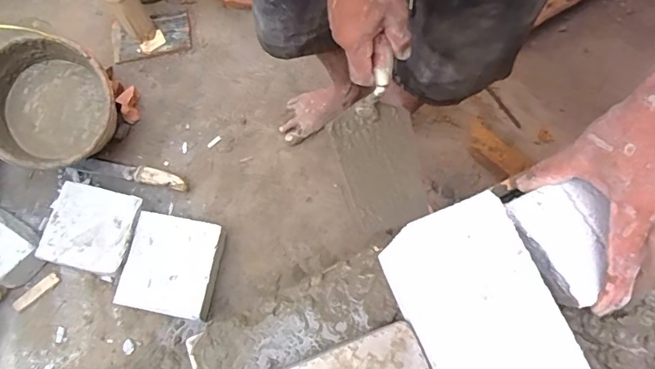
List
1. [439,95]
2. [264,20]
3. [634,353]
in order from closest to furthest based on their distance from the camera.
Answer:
[634,353] < [264,20] < [439,95]

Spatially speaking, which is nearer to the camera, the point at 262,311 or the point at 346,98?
the point at 262,311

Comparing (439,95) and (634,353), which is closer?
(634,353)

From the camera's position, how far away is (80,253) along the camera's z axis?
3.281 feet

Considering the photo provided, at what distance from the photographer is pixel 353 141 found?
553 mm

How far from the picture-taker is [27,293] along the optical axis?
42.30 inches

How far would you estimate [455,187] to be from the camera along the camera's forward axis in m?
1.18

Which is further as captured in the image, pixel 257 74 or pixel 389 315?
pixel 257 74

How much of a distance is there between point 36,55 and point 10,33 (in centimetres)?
7.6

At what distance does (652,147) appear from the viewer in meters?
0.37

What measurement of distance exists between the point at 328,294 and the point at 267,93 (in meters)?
0.72

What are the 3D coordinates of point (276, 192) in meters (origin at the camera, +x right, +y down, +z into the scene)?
(-0.123, 0.018, 1.124)

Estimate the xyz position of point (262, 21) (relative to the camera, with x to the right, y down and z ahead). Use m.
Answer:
(-0.104, -0.259, 0.739)

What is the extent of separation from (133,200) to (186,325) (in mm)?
301

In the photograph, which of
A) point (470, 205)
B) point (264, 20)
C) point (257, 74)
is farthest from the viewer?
point (257, 74)

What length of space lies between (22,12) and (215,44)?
60.5 cm

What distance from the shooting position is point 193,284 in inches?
39.78

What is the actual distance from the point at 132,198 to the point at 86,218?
11.0 centimetres

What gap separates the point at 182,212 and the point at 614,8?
4.190ft

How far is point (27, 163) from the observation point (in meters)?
0.96

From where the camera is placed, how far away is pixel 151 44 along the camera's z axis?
1246 millimetres

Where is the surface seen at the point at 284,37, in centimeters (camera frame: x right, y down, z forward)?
(-7.2, -24.0, 76.8)

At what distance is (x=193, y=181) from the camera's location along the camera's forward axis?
45.14 inches
